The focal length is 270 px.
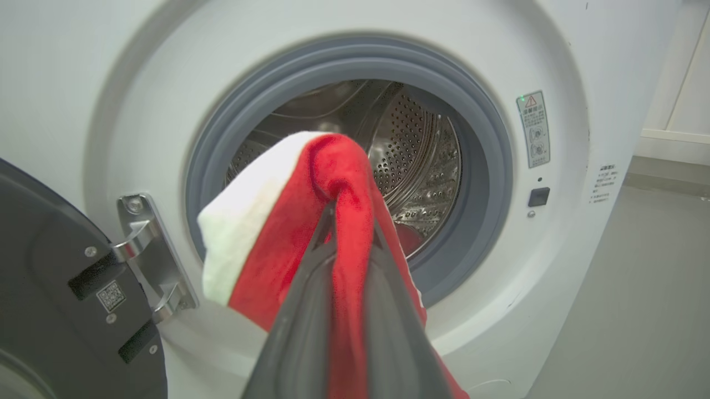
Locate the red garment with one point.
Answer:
(333, 183)

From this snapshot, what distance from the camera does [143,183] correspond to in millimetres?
241

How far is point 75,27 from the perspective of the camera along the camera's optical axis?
0.559ft

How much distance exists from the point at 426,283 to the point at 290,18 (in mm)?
337

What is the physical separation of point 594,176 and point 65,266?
0.477m

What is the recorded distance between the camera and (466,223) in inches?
13.82

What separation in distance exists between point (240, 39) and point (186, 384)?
0.401 meters

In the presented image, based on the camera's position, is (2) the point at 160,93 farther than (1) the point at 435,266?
No

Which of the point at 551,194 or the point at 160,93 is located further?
the point at 551,194

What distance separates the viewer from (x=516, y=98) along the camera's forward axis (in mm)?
258

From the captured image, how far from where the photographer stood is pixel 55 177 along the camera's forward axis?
208mm

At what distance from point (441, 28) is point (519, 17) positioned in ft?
0.216

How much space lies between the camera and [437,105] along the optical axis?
0.943 ft

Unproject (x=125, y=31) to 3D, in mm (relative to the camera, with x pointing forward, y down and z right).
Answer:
(176, -108, -152)

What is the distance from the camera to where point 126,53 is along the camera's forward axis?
0.184 m

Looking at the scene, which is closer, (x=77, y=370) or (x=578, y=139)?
(x=77, y=370)

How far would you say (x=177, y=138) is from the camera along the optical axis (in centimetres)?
22.8

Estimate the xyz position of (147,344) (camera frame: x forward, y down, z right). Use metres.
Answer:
(0.242, 0.138, -0.185)
